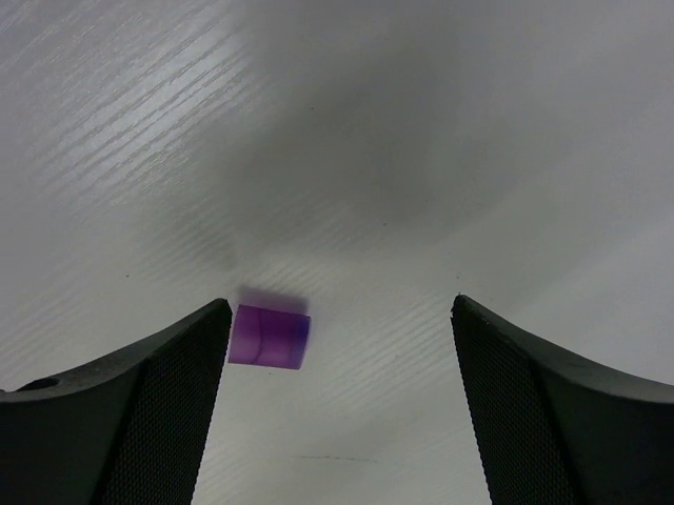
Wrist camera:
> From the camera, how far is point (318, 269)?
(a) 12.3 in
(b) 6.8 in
b
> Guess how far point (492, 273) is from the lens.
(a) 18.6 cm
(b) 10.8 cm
a
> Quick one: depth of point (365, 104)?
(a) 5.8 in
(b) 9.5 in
a
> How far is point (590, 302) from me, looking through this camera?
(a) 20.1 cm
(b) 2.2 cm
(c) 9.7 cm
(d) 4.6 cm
a
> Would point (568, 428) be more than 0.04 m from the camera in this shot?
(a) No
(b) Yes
b
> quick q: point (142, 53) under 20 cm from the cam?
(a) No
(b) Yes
b
